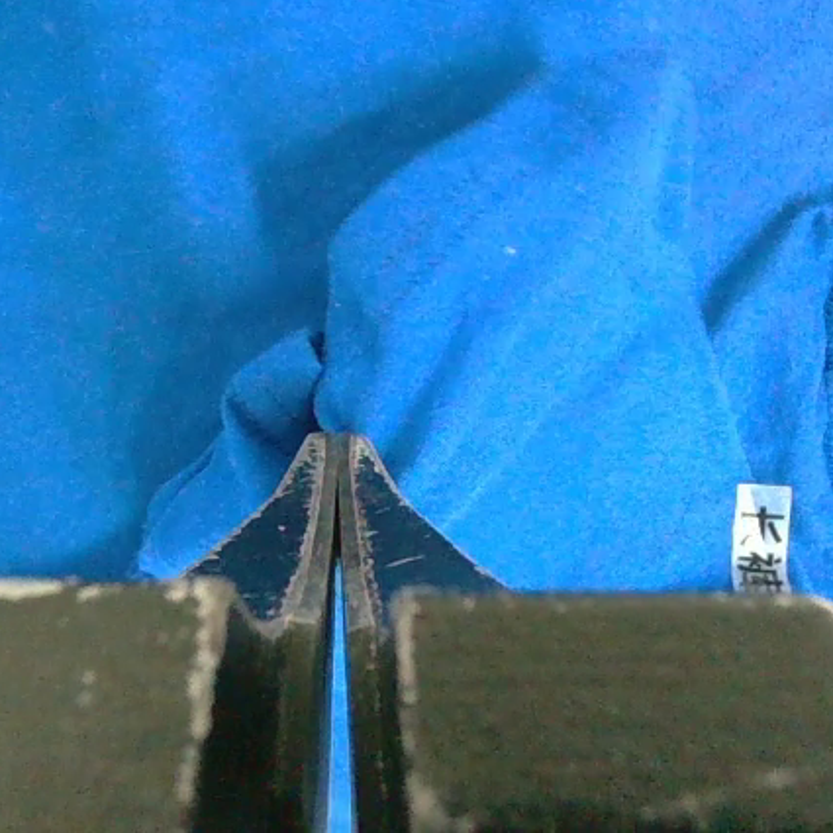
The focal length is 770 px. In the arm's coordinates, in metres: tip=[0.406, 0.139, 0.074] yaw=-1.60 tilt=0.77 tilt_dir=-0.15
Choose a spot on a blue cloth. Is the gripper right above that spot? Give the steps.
Blue cloth: at (110, 195)
Going straight down, the gripper lands at: (313, 412)
Error right in the image ~ -0.049 m
Error up in the image ~ 0.053 m
Image right, in the arm's axes = (cos(yaw), sin(yaw)) = (cos(-1.60), sin(-1.60)) = (-0.029, -1.000)
Image up, in the arm's axes = (-sin(yaw), cos(yaw)) = (1.000, -0.029)
Move = error right * image right + error up * image up = -0.049 * (-0.029, -1.000) + 0.053 * (1.000, -0.029) = (0.054, 0.047) m
New position = tip + move = (0.406, 0.139) + (0.054, 0.047) = (0.460, 0.186) m
Distance to move = sqrt(0.054**2 + 0.047**2) = 0.072 m
Lined up (within 0.02 m)? 0.072 >= 0.02, so no
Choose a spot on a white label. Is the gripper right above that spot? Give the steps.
White label: at (763, 508)
Going straight down, the gripper lands at: (313, 412)
Error right in the image ~ 0.135 m
Error up in the image ~ -0.037 m
Image right, in the arm's axes = (cos(yaw), sin(yaw)) = (cos(-1.60), sin(-1.60)) = (-0.029, -1.000)
Image up, in the arm's axes = (-sin(yaw), cos(yaw)) = (1.000, -0.029)
Move = error right * image right + error up * image up = 0.135 * (-0.029, -1.000) + (-0.037) * (1.000, -0.029) = (-0.041, -0.134) m
New position = tip + move = (0.406, 0.139) + (-0.041, -0.134) = (0.365, 0.005) m
Distance to move = sqrt((-0.041)**2 + (-0.134)**2) = 0.140 m
Lined up (within 0.02 m)? 0.140 >= 0.02, so no
